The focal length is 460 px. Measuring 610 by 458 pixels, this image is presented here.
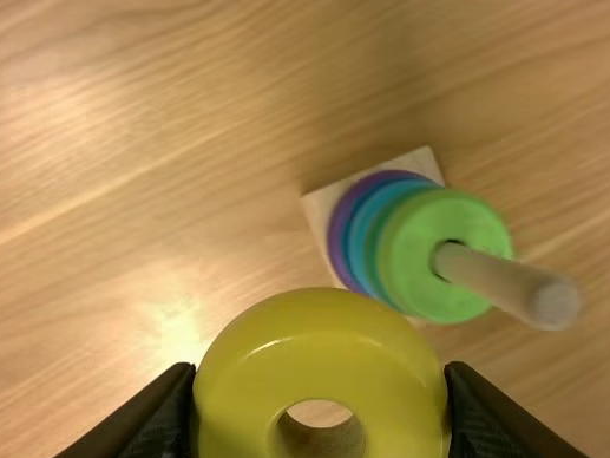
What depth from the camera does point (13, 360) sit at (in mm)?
287

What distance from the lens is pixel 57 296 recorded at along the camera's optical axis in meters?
0.285

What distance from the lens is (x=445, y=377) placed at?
7.9 cm

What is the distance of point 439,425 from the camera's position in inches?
2.90

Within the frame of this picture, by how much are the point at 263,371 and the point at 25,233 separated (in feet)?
0.864

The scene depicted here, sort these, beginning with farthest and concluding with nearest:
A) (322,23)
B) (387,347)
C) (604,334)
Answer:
1. (604,334)
2. (322,23)
3. (387,347)

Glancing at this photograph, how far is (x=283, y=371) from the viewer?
0.073 meters

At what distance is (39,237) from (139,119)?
94mm

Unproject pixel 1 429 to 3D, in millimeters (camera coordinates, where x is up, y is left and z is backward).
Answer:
(-126, 190, -290)

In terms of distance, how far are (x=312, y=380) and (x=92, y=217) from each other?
24.8cm

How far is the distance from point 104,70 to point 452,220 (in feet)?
0.723

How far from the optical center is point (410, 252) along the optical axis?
0.173 m

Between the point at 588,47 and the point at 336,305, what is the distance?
30.7cm

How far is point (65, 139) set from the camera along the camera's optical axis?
27.6cm

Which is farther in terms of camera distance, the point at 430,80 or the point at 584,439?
the point at 584,439

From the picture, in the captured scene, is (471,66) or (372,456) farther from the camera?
(471,66)

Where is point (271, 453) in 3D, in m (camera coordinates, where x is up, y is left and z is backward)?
(-0.037, 0.005, -0.076)

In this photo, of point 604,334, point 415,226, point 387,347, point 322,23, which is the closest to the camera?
point 387,347

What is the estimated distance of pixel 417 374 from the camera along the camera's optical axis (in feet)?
0.239

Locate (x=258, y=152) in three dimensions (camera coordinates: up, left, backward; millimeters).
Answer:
(46, 28, -284)

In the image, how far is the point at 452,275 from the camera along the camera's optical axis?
0.515 ft

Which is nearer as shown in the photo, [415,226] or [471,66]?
[415,226]

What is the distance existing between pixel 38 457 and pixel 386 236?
0.890ft
